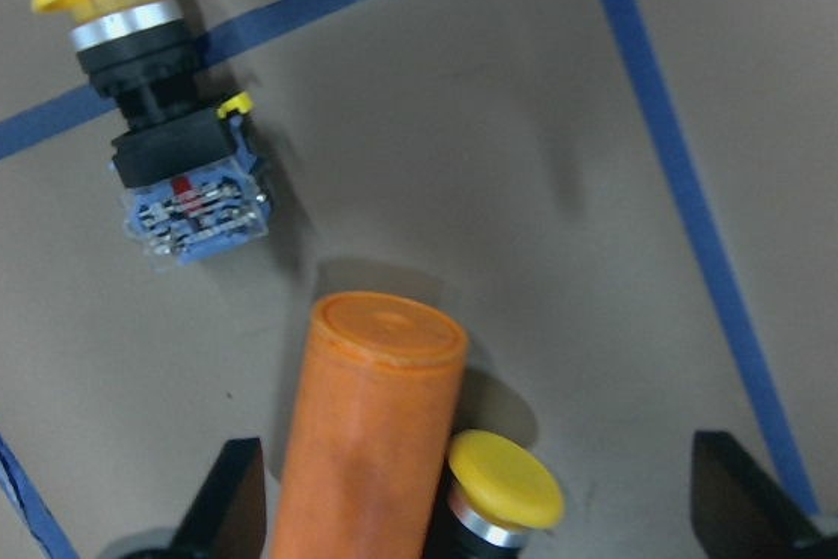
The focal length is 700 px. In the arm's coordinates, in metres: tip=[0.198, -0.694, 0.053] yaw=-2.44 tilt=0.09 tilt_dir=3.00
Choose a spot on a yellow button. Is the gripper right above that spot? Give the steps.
Yellow button: pixel (509, 487)
Where the gripper would land: (456, 386)
Error right in the image ~ 0.017 m
Error up in the image ~ -0.038 m
Image right, in the arm's axes = (cos(yaw), sin(yaw)) = (cos(-2.44), sin(-2.44)) = (-0.764, -0.645)
Image up, in the arm's axes = (-sin(yaw), cos(yaw)) = (0.645, -0.764)
Move = error right * image right + error up * image up = 0.017 * (-0.764, -0.645) + (-0.038) * (0.645, -0.764) = (-0.037, 0.018) m
Target = tip + move = (0.198, -0.694) + (-0.037, 0.018) = (0.161, -0.676) m
Distance to move = sqrt((-0.037)**2 + 0.018**2) = 0.041 m
Lined up (within 0.02 m)? 0.041 >= 0.02, so no
